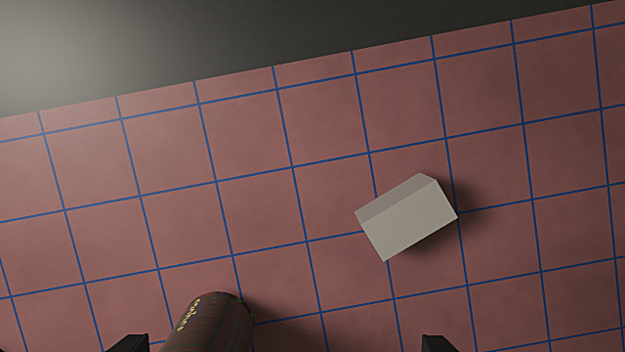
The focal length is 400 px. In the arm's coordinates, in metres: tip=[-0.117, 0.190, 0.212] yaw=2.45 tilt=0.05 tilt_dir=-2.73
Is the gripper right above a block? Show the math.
Block: at (405, 215)
Spot straight below the gripper: (297, 219)
Error right in the image ≈ 0.068 m
Error up in the image ≈ 0.011 m
Image right, in the arm's axes = (cos(yaw), sin(yaw)) = (cos(2.45), sin(2.45)) = (-0.770, 0.638)
Image up, in the arm's axes = (-sin(yaw), cos(yaw)) = (-0.638, -0.770)
Move = error right * image right + error up * image up = 0.068 * (-0.770, 0.638) + 0.011 * (-0.638, -0.770) = (-0.059, 0.035) m
New position = tip + move = (-0.117, 0.190) + (-0.059, 0.035) = (-0.176, 0.225) m
Length of the move = sqrt((-0.059)^2 + 0.035^2) = 0.069 m
Lined up (within 0.02 m)? 0.069 >= 0.02, so no
